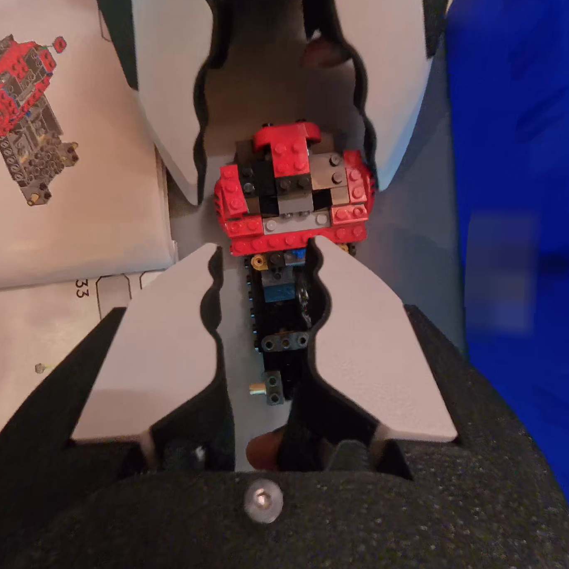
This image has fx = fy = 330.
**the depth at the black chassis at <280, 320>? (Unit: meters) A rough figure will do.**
About 0.17 meters from the camera.

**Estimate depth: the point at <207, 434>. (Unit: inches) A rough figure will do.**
Maybe 3 inches.

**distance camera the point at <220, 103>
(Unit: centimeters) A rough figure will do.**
Somewhere near 17 centimeters.

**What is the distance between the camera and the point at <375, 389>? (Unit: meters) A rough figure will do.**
Depth: 0.07 meters.

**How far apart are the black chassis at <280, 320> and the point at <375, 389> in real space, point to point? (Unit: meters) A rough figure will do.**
The distance is about 0.10 meters.

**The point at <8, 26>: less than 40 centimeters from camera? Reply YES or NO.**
YES

